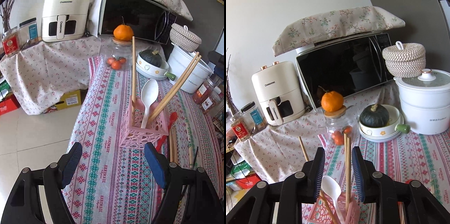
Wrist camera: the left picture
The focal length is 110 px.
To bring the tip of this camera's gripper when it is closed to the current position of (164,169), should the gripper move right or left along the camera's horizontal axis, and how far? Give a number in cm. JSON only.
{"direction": "right", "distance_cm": 3.8}

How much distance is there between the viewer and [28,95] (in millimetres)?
417

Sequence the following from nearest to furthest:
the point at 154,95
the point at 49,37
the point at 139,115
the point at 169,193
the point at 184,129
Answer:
1. the point at 169,193
2. the point at 154,95
3. the point at 139,115
4. the point at 184,129
5. the point at 49,37

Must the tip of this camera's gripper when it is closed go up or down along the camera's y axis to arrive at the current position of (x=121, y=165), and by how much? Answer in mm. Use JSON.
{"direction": "down", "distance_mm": 81}

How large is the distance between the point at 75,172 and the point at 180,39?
63.6 centimetres

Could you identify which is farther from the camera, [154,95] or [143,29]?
[143,29]

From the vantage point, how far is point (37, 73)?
0.417m

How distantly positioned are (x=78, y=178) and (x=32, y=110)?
534mm

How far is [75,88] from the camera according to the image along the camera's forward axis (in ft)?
1.864

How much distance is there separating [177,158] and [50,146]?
59.6 cm

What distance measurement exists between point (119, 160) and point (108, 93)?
0.681 ft

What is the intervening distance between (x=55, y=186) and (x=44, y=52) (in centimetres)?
54.6

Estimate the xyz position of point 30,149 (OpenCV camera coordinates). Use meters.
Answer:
(-0.482, 0.212, 0.460)

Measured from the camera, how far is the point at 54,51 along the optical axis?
15.50 inches

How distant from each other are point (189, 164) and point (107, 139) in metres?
0.267

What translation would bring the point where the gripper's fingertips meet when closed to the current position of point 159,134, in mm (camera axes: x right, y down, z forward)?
(86, 1, 52)

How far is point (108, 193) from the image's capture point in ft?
0.579

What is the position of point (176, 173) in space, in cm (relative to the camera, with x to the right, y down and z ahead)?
(4.8, 4.5, 5.8)

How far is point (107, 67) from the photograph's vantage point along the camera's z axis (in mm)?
437

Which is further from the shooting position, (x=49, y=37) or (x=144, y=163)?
(x=49, y=37)

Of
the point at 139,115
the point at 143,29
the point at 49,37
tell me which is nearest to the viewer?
the point at 139,115

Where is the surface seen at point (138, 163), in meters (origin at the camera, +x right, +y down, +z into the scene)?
(0.063, 0.123, 0.226)

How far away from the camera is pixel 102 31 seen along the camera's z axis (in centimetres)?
38.3

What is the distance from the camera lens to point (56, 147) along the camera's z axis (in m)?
0.509

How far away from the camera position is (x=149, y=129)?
169 millimetres

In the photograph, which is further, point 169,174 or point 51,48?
point 51,48

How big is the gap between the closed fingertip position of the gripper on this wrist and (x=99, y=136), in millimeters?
130
